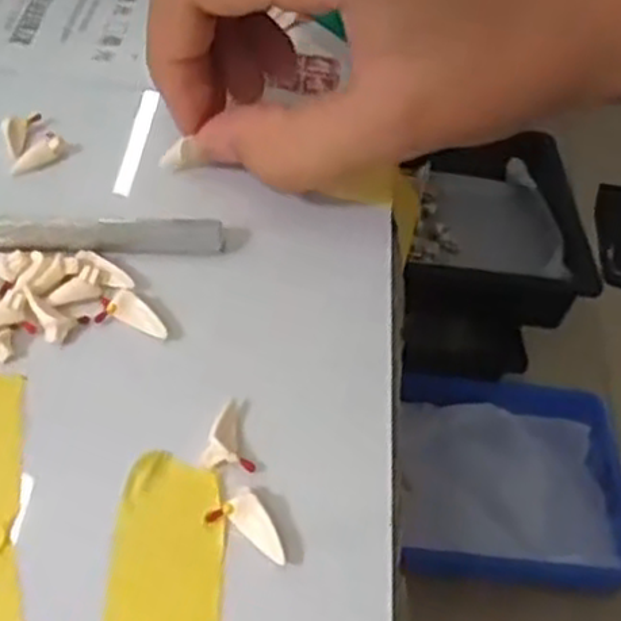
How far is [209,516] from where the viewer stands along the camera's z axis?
0.18 meters

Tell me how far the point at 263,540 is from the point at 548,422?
39.74 inches

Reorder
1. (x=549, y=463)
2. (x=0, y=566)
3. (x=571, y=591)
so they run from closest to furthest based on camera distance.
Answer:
(x=0, y=566) < (x=571, y=591) < (x=549, y=463)

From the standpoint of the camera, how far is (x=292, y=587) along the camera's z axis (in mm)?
171

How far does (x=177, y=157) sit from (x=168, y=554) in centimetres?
11.0

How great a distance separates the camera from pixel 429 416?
44.84 inches

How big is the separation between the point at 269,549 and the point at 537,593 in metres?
0.90

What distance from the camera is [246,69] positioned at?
25.3 centimetres

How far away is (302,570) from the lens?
17.4cm

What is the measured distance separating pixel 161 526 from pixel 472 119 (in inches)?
4.49

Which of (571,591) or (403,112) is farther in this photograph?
(571,591)

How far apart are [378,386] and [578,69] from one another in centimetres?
8.4

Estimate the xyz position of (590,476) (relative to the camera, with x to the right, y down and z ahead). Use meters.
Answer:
(0.312, 0.186, 1.102)

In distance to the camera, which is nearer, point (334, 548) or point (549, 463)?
point (334, 548)

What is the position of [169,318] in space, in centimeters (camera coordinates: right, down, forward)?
(-3.2, 0.2, 20.8)

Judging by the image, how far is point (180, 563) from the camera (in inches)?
6.70

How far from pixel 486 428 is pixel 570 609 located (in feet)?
0.73

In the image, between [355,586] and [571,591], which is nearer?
[355,586]

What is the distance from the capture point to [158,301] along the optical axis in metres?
0.21

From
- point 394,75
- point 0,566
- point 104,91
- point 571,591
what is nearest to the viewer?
point 0,566

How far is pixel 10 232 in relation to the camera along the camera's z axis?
8.27 inches

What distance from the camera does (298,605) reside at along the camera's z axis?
0.17m

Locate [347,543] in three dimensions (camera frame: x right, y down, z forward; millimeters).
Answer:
(6, 44, 180)
